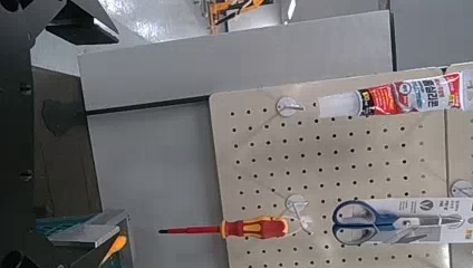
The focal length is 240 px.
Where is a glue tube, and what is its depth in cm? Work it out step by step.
Position in the image: (442, 92)
Opposite edges: (395, 82), (397, 113)
Apparent span = √((397 − 395)² + (113 − 82)²) = 31 px
Physical span ≈ 4.2 cm
Distance = focal length × physical span ÷ apparent span = 240 × 4.2 ÷ 31 = 32.5 cm
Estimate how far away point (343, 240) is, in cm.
35.9
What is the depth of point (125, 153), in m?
0.481
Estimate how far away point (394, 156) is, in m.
0.417
